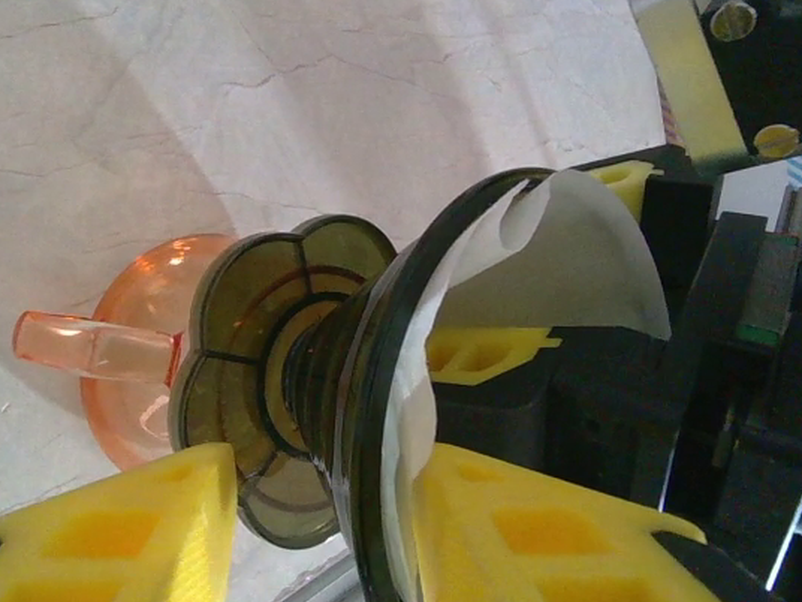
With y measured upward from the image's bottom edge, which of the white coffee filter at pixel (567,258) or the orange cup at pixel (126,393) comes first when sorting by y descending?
the white coffee filter
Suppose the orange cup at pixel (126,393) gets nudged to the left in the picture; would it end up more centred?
no
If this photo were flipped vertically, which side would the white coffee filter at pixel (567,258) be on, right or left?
right
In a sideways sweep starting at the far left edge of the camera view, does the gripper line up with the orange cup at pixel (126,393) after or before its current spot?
before
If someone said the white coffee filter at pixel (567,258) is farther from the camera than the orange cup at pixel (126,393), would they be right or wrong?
wrong
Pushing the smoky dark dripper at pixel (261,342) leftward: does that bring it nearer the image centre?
no
